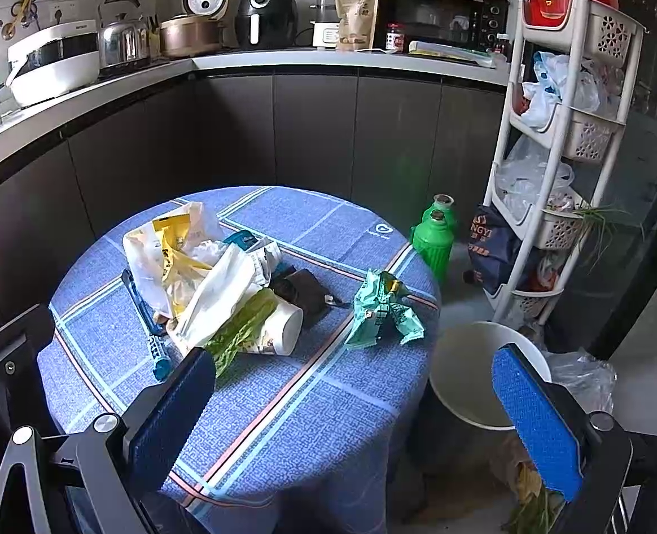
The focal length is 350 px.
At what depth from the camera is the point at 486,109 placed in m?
1.09

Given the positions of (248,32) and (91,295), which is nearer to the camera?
(91,295)

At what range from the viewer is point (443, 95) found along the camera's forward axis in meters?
1.08

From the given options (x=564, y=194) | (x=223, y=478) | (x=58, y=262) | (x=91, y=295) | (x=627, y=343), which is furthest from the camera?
(x=627, y=343)

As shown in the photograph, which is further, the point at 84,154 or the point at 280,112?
the point at 280,112

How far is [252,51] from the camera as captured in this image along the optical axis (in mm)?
1081

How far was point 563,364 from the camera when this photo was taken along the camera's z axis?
30.76 inches

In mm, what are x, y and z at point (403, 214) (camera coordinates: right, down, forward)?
(302, -214, 1378)

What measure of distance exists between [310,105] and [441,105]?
47.0 centimetres

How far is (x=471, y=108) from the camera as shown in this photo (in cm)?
109.4

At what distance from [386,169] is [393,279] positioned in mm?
977

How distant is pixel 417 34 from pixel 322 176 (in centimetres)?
74.0

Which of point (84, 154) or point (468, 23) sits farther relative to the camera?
point (468, 23)

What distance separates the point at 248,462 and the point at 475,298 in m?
1.14

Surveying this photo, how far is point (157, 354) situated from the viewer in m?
0.33

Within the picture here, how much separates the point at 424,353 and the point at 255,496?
225 millimetres

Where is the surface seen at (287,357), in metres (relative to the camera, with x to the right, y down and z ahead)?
(-0.044, 0.095, 0.356)

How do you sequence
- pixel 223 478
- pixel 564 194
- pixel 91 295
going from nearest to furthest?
pixel 223 478
pixel 91 295
pixel 564 194

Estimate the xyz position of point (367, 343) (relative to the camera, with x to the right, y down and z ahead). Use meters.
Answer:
(0.039, 0.078, 0.349)

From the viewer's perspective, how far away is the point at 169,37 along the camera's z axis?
103.1 centimetres

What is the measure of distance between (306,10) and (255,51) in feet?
1.30

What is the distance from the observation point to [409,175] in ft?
4.19

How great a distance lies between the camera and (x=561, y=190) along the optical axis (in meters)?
0.85
